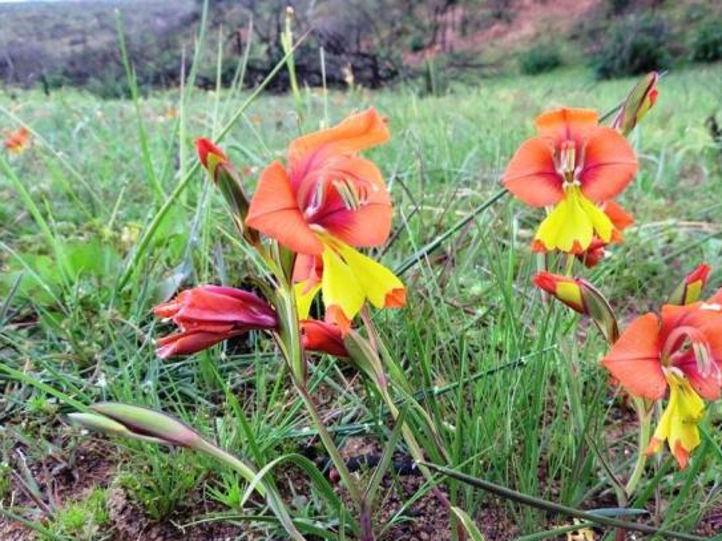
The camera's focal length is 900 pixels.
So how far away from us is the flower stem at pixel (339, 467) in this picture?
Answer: 31.1 centimeters.
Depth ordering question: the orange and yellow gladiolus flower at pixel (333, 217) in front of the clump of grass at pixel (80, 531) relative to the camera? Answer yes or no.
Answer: Yes.
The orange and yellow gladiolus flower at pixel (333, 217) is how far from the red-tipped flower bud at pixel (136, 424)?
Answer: 8.7 centimeters.
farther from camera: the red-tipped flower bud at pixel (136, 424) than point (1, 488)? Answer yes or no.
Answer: No.
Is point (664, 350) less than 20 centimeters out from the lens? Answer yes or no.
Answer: No.
